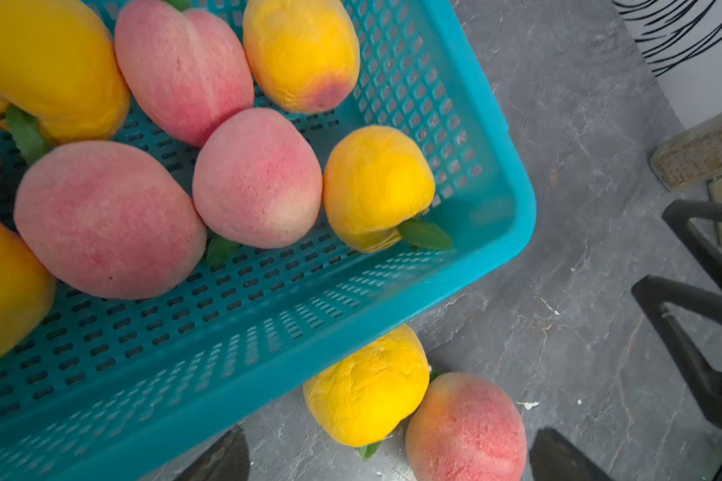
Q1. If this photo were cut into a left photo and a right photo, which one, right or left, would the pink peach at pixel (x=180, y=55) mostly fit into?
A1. left

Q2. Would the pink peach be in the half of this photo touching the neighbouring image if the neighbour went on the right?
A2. no

